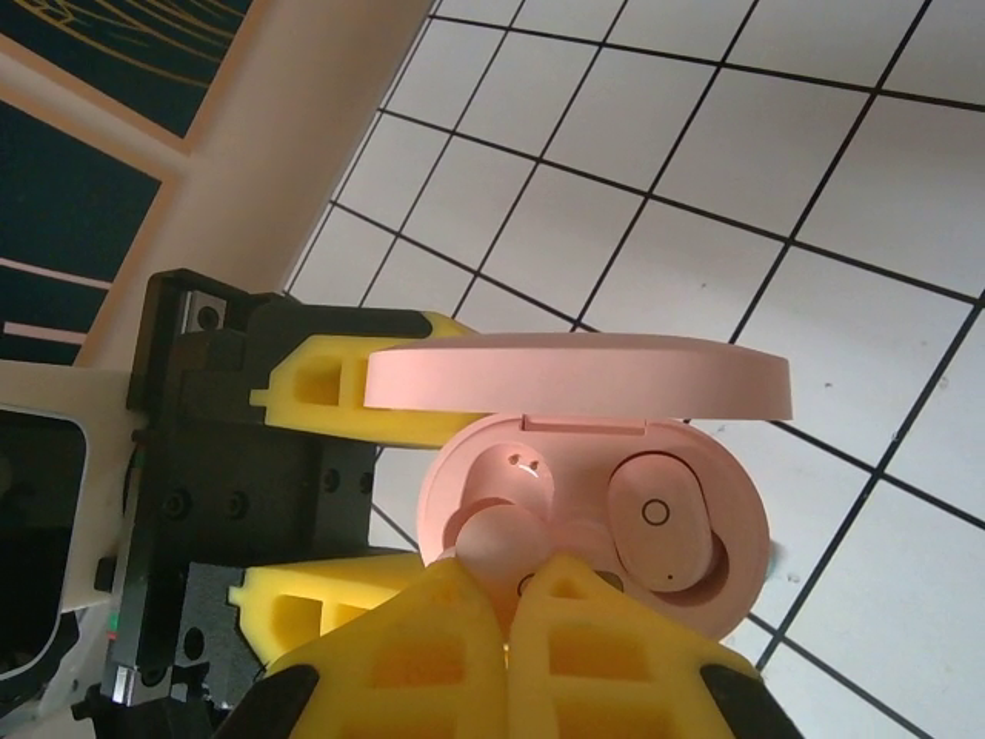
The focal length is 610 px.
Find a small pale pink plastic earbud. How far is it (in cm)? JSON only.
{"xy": [657, 514], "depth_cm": 9.9}
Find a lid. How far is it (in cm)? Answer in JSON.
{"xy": [601, 376], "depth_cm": 7.2}
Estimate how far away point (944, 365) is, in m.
0.31
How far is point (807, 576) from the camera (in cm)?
31.9
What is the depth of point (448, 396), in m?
0.08
